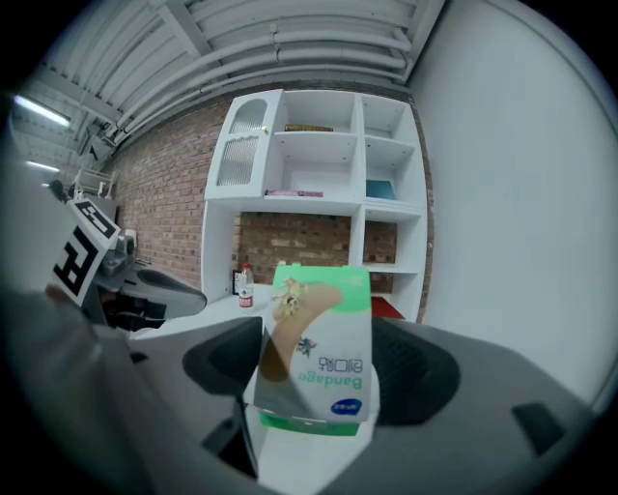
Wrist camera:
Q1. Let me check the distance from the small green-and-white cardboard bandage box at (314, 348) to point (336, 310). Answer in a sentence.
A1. As the crow flies, the small green-and-white cardboard bandage box at (314, 348) to point (336, 310) is 2.6 cm.

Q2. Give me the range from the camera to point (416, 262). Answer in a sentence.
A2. From where the picture was taken, point (416, 262) is about 55.5 cm away.

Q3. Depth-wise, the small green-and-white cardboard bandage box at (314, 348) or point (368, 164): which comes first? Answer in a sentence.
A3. Of the small green-and-white cardboard bandage box at (314, 348) and point (368, 164), the lower depth value goes to the small green-and-white cardboard bandage box at (314, 348).

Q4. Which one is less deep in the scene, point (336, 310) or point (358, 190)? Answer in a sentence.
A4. Between point (336, 310) and point (358, 190), the lens is nearest to point (336, 310).

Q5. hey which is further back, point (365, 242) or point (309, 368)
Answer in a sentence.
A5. Of point (365, 242) and point (309, 368), the more distant from the viewpoint is point (365, 242).

